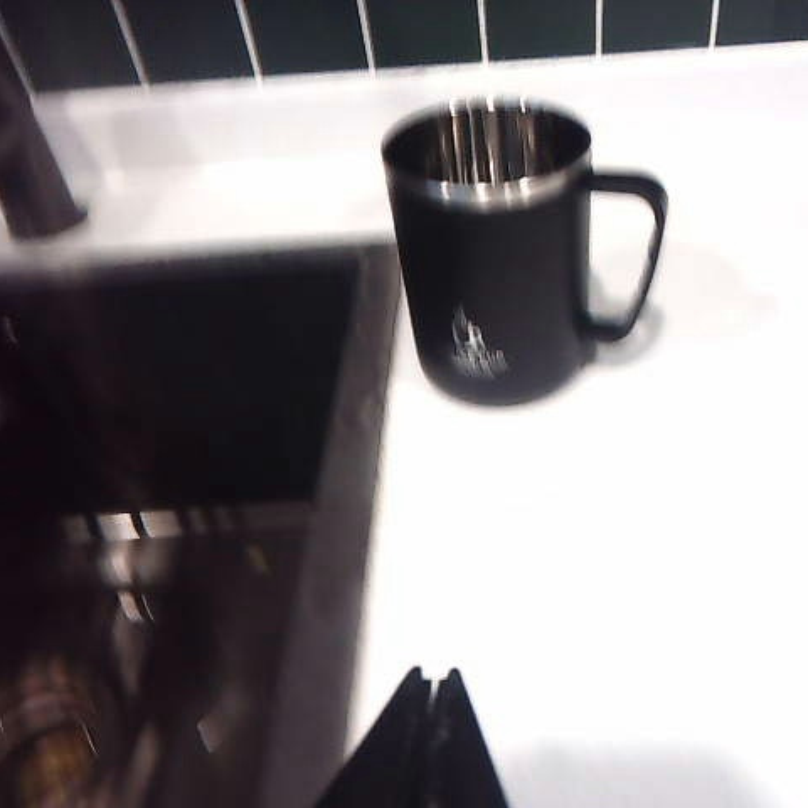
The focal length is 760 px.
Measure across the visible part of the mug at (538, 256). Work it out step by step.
Physical size ≈ 12.5 cm
Edges: (512, 101), (560, 387)
Apparent size = √((560 − 512)² + (387 − 101)²) = 290 px
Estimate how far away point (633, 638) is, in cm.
26.1
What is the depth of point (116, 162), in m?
0.542
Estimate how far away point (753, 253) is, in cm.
43.5
